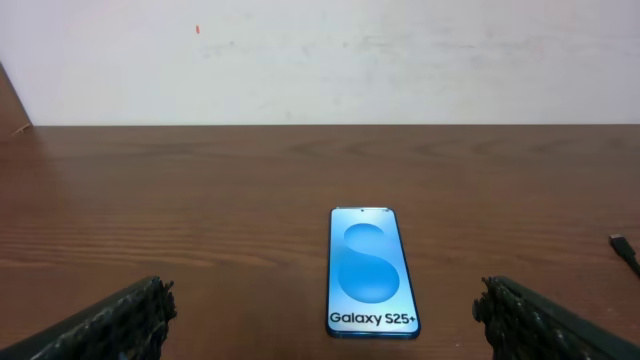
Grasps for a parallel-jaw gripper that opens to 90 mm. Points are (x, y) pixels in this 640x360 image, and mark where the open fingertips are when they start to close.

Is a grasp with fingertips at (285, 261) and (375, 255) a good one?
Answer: No

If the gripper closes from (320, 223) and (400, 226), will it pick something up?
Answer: No

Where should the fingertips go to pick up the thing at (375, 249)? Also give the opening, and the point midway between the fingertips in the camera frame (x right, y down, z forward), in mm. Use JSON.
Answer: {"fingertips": [[319, 261], [412, 264]], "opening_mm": 90, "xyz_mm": [42, 81, 318]}

